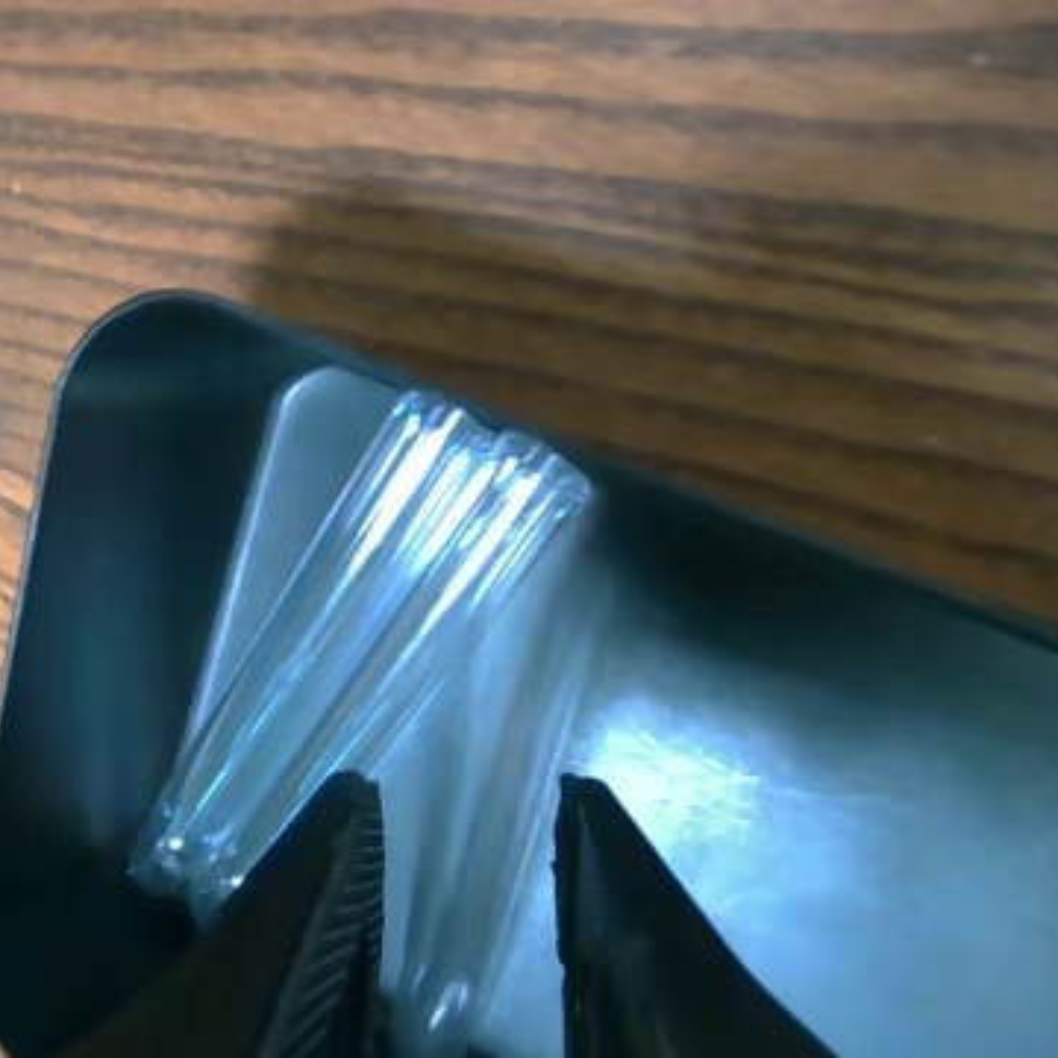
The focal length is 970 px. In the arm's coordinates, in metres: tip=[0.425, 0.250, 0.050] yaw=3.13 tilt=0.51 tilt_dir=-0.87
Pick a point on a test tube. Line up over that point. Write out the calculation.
Test tube: at (498, 739)
Going straight down, the gripper lands at: (598, 686)
Error right in the picture ≈ -0.017 m
Error up in the picture ≈ -0.011 m
Picture right, in the arm's axes = (cos(yaw), sin(yaw)) = (cos(3.13), sin(3.13)) = (-1.000, 0.012)
Picture up, in the arm's axes = (-sin(yaw), cos(yaw)) = (-0.012, -1.000)
Move = error right × picture right + error up × picture up = -0.017 × (-1.000, 0.012) + (-0.011) × (-0.012, -1.000) = (0.017, 0.011) m
Goal = tip + move = (0.425, 0.250) + (0.017, 0.011) = (0.442, 0.261) m
Length of the move = √(0.017² + 0.011²) = 0.02025 m
Lined up already (within 0.02 m)? 0.02025 ≥ 0.02, so no
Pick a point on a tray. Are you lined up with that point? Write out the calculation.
Tray: at (42, 739)
Going straight down, the gripper lands at: (598, 686)
Error right in the picture ≈ -0.085 m
Error up in the picture ≈ -0.011 m
Picture right, in the arm's axes = (cos(yaw), sin(yaw)) = (cos(3.13), sin(3.13)) = (-1.000, 0.012)
Picture up, in the arm's axes = (-sin(yaw), cos(yaw)) = (-0.012, -1.000)
Move = error right × picture right + error up × picture up = -0.085 × (-1.000, 0.012) + (-0.011) × (-0.012, -1.000) = (0.085, 0.010) m
Goal = tip + move = (0.425, 0.250) + (0.085, 0.010) = (0.510, 0.260) m
Length of the move = √(0.085² + 0.010²) = 0.086 m
Lined up (within 0.02 m)? 0.086 ≥ 0.02, so no
